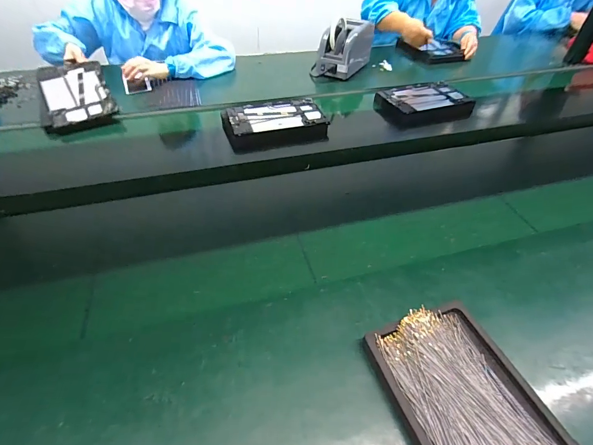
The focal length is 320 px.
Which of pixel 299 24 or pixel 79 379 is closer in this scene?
pixel 79 379

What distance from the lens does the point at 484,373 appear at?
392 mm

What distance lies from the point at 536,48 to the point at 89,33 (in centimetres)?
189.8

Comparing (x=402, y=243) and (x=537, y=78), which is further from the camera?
(x=537, y=78)

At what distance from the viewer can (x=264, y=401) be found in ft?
1.252

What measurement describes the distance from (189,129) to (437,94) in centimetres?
88.5

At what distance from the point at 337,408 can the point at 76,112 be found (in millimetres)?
860

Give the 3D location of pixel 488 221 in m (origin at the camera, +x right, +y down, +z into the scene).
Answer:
(0.352, -0.001, 0.593)

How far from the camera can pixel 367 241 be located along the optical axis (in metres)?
0.576

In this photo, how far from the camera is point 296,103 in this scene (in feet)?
2.888

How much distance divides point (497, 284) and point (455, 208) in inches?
6.12

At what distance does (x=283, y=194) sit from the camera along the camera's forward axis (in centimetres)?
65.5

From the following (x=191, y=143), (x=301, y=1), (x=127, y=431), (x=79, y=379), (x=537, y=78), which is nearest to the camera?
(x=127, y=431)

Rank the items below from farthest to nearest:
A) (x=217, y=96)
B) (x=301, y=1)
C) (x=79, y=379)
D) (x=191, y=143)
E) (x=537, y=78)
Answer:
(x=301, y=1), (x=537, y=78), (x=191, y=143), (x=217, y=96), (x=79, y=379)

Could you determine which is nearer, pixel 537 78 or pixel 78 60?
pixel 78 60

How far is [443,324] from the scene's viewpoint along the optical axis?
43.1cm

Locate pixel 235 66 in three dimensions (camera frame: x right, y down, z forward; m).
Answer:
(-0.203, -0.523, 1.083)

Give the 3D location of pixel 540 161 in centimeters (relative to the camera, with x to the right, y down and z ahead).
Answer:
(153.9, -38.4, 204.0)

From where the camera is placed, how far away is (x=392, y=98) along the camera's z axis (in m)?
0.918

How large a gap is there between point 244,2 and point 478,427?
2.032 meters

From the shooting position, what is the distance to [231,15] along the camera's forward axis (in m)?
1.770

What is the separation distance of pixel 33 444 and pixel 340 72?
1.059 metres

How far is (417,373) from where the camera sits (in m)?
0.383
